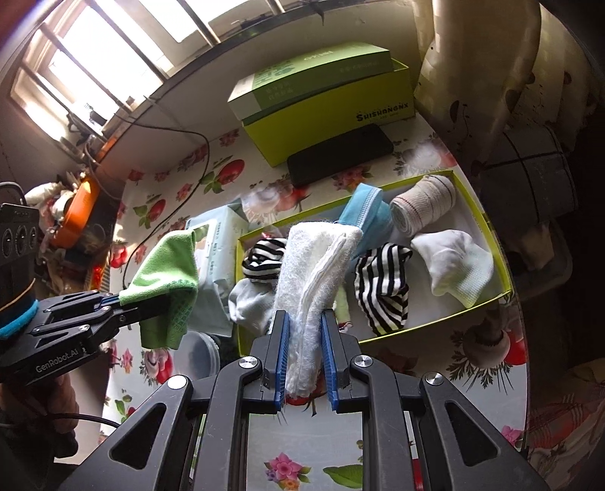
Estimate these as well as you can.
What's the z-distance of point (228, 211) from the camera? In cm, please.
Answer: Roughly 29.3 centimetres.
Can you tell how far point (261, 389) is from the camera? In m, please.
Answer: 0.070 metres from the camera.
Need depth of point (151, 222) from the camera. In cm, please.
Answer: Its depth is about 49.5 centimetres.
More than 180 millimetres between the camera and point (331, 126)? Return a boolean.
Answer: true
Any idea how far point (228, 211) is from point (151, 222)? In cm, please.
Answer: Close to 34.8 centimetres.
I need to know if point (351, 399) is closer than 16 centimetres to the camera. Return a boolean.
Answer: true
